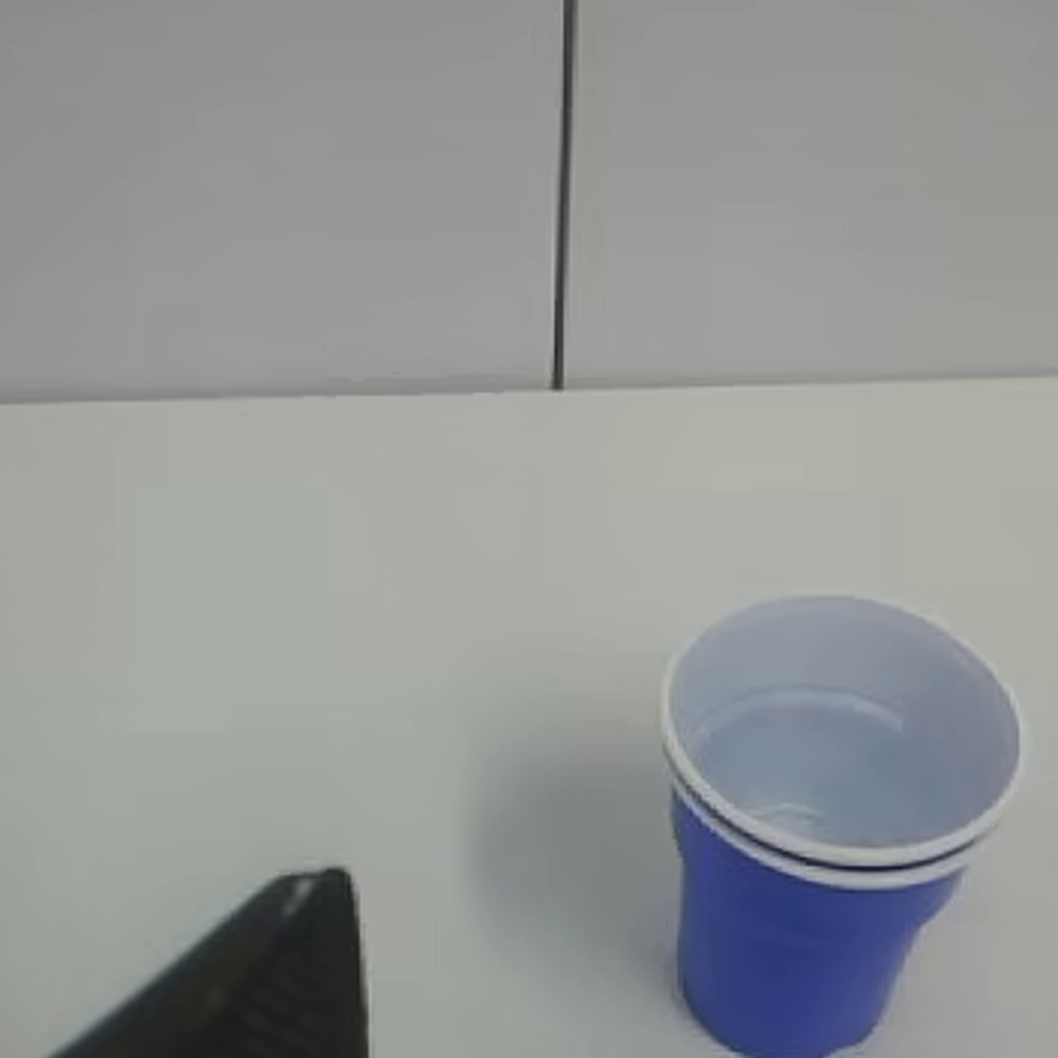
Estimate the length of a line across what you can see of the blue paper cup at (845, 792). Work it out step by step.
Physical span ≈ 9.7 cm
Edge pixels: (833, 598), (861, 1037)
Apparent span = √((861 - 833)² + (1037 - 598)²) = 440 px
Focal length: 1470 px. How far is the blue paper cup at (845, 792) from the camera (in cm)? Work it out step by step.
Depth = focal length × physical span / apparent span = 1470 × 9.7 / 440 = 32.4 cm
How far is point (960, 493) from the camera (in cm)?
49.9
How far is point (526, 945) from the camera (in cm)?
34.5
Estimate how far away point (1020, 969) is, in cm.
35.6
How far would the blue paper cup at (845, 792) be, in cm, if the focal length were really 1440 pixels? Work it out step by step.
Depth = focal length × physical span / apparent span = 1440 × 9.7 / 440 = 31.7 cm
